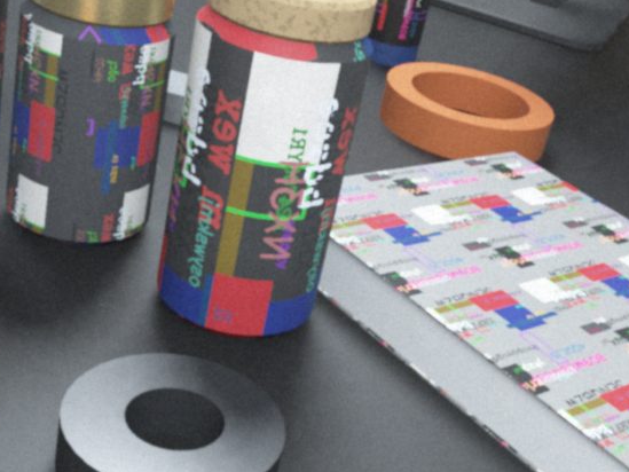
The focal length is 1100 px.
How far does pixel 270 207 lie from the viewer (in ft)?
1.31

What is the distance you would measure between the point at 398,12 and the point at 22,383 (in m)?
0.46

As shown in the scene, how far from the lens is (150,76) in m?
0.44

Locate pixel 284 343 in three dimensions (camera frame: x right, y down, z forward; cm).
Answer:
(-1.2, 4.2, 43.5)

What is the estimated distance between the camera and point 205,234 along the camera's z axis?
1.337 ft

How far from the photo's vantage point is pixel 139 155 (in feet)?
1.50

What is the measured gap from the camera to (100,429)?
0.34 metres

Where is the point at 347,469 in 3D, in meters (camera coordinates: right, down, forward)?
(0.011, 0.080, 0.374)

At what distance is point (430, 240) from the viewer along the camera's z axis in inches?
18.90

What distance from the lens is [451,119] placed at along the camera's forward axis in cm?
63.4

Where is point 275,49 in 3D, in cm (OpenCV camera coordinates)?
(-1.3, -6.3, 37.3)

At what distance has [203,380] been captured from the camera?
1.214 feet

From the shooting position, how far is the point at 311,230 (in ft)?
1.35

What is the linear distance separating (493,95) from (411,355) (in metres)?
0.32
